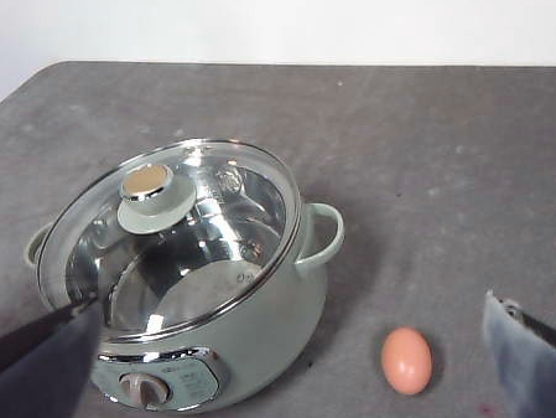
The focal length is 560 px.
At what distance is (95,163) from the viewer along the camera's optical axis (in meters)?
0.845

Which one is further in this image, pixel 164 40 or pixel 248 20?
pixel 164 40

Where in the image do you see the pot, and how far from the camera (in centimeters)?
(260, 334), 45.1 centimeters

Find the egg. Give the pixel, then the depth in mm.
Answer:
(405, 360), 465 mm

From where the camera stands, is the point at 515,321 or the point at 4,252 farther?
the point at 4,252

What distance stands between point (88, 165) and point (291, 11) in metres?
0.385

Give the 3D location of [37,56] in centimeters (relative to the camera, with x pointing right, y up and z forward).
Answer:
(-47.8, 30.5, 114.3)

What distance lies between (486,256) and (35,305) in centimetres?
50.8

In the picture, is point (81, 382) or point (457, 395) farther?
point (457, 395)

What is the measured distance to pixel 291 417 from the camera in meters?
0.494

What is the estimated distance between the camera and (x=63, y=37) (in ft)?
3.544

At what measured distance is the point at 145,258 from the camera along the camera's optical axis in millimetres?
589

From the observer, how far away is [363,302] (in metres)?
0.560

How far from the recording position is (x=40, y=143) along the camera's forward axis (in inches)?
36.39

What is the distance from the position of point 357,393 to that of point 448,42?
0.535m

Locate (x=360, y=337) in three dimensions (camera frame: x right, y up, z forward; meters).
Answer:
(0.079, -0.123, 0.532)

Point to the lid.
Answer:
(167,236)

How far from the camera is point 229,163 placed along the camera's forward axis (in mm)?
553

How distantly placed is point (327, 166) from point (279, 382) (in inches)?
11.80

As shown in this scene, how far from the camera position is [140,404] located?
1.491ft
